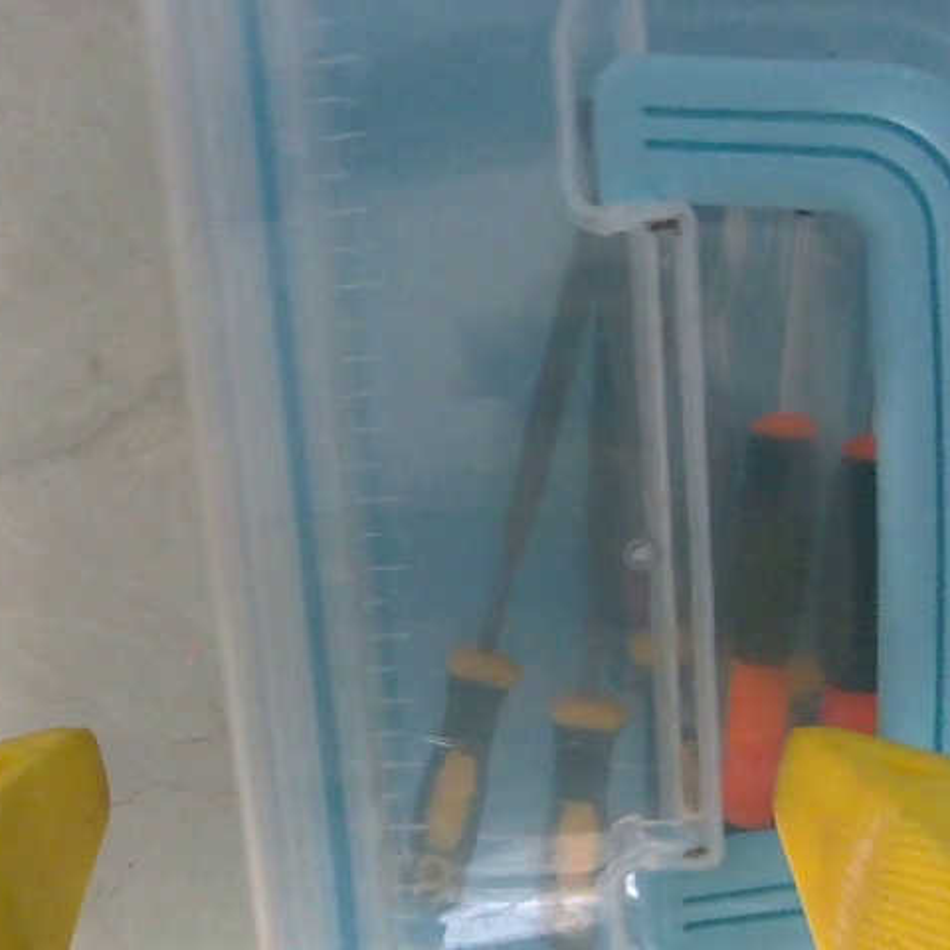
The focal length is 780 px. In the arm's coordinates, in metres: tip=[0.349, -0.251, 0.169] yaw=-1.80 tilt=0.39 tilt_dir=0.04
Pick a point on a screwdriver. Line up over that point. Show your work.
Screwdriver: at (481, 673)
Where the gripper would land: (489, 554)
Gap right in the picture ≈ -0.003 m
Gap up in the picture ≈ -0.038 m
Picture right, in the arm's axes = (cos(yaw), sin(yaw)) = (cos(-1.80), sin(-1.80)) = (-0.227, -0.974)
Picture up, in the arm's axes = (-sin(yaw), cos(yaw)) = (0.974, -0.227)
Move = gap right × picture right + gap up × picture up = -0.003 × (-0.227, -0.974) + (-0.038) × (0.974, -0.227) = (-0.036, 0.012) m
Goal = tip + move = (0.349, -0.251) + (-0.036, 0.012) = (0.313, -0.239) m
Length of the move = √((-0.036)² + 0.012²) = 0.038 m
Lined up already (within 0.02 m)? 0.038 ≥ 0.02, so no
